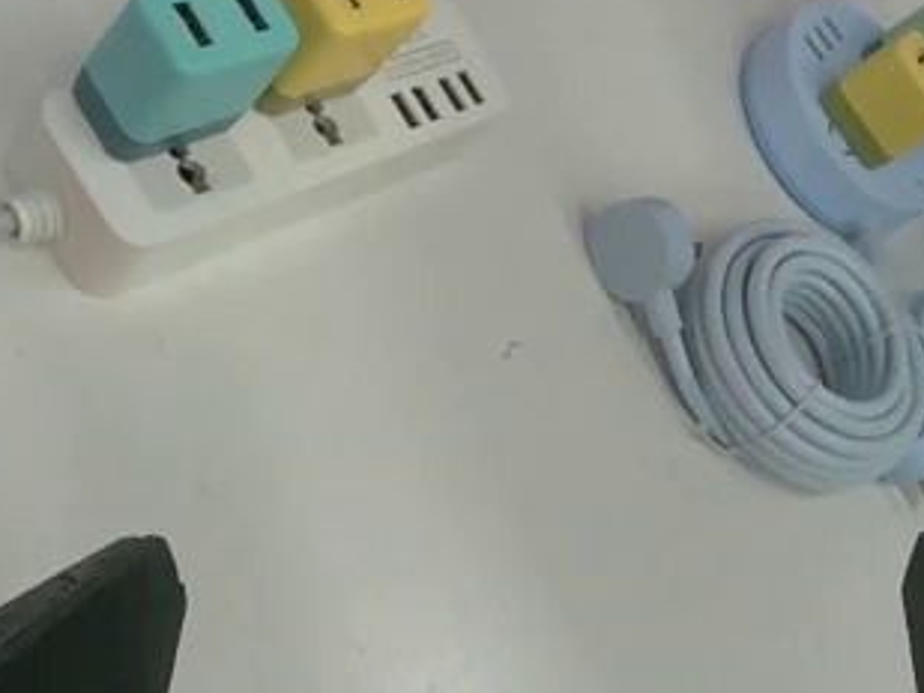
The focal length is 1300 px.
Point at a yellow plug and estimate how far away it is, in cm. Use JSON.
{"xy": [892, 100], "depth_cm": 53.1}
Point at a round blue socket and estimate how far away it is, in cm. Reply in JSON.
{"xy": [856, 198], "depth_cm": 55.3}
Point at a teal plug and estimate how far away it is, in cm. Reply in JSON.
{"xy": [186, 58], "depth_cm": 30.3}
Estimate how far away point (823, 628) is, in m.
0.479
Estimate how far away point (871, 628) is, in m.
0.495
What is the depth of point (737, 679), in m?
0.443
